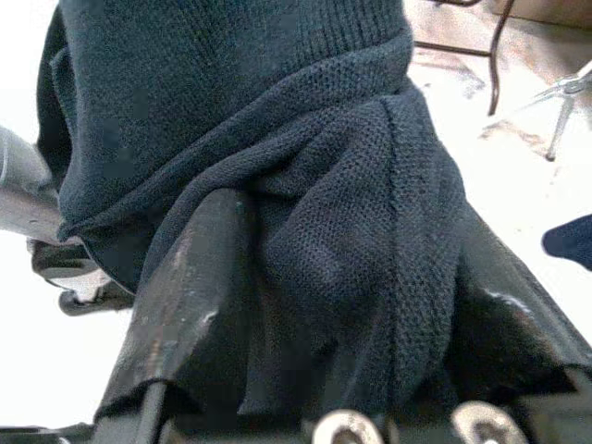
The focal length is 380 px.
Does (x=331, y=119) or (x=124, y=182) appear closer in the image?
(x=331, y=119)

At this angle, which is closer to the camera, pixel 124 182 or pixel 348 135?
pixel 348 135

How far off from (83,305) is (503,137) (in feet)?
3.935

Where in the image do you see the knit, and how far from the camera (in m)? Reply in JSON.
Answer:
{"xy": [351, 251], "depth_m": 0.063}

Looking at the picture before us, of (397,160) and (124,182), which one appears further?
(124,182)

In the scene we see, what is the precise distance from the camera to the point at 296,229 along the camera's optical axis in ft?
0.237

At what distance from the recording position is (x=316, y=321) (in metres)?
0.073

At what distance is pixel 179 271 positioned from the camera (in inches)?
2.46

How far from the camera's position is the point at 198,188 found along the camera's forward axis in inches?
3.44

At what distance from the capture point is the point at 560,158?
1.156m

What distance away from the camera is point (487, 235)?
0.211ft

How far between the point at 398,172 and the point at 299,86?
26 millimetres

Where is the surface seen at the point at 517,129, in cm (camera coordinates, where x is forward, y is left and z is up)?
(117.2, -69.9, 27.8)

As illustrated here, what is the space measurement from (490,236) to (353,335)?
29 mm

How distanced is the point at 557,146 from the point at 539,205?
0.187 metres

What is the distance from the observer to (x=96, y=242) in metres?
0.130

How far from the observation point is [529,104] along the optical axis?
93.1cm

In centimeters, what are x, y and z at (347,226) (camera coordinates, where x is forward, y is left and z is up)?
(6.4, -0.9, -0.1)
